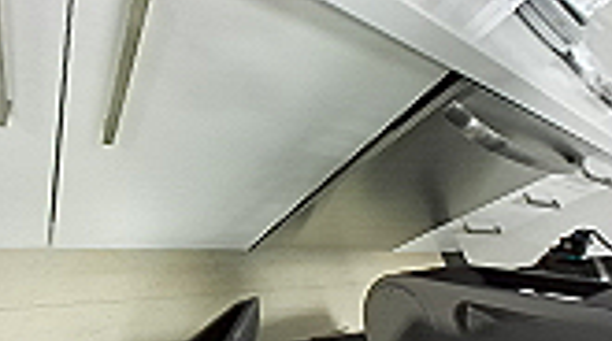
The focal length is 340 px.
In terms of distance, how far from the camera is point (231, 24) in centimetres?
35.9

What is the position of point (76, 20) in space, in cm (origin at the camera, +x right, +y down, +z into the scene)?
(-22.6, -14.8, 33.2)

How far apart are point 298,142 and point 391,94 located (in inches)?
6.83

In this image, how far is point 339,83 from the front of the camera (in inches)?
18.43

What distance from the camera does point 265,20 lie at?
36.1 cm

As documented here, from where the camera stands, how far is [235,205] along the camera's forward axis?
0.763 metres

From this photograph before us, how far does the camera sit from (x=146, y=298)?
0.865m

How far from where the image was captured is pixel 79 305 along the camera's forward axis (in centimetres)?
78.9

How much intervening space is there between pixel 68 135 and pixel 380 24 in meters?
0.435

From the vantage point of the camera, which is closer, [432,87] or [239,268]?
[432,87]

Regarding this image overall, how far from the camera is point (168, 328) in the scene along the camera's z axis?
85.8 centimetres

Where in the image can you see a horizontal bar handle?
(498,135)

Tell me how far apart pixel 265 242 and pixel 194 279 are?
0.224m

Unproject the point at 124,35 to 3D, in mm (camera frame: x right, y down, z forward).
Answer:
(-190, -142, 352)

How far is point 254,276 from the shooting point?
1.063 metres

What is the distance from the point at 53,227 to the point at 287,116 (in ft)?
1.801

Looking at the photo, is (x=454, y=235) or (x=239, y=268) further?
(x=454, y=235)

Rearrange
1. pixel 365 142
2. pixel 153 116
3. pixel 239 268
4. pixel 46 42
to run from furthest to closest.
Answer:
pixel 239 268, pixel 365 142, pixel 153 116, pixel 46 42
